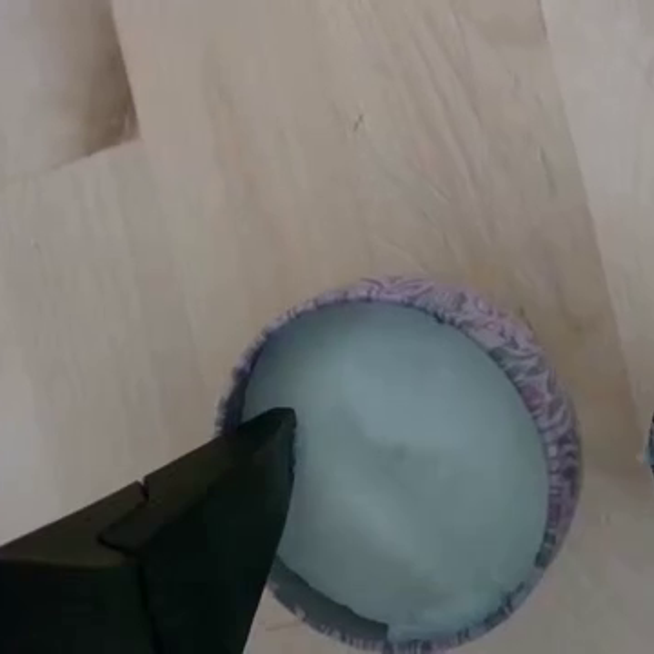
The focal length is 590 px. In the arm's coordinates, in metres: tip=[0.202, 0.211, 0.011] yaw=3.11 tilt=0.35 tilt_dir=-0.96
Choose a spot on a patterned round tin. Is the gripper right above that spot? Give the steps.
Patterned round tin: pixel (402, 462)
Going straight down, the gripper lands at: (472, 430)
Gap right in the picture ≈ -0.010 m
Gap up in the picture ≈ -0.001 m
Picture right, in the arm's axes = (cos(yaw), sin(yaw)) = (cos(3.11), sin(3.11)) = (-1.000, 0.032)
Picture up, in the arm's axes = (-sin(yaw), cos(yaw)) = (-0.032, -1.000)
Move = gap right * picture right + gap up * picture up = -0.010 * (-1.000, 0.032) + (-0.001) * (-0.032, -1.000) = (0.010, 0.001) m
Target = tip + move = (0.202, 0.211) + (0.010, 0.001) = (0.212, 0.212) m
Length of the move = sqrt(0.010^2 + 0.001^2) = 0.010 m
Lined up (within 0.02 m)? 0.010 < 0.02, so yes
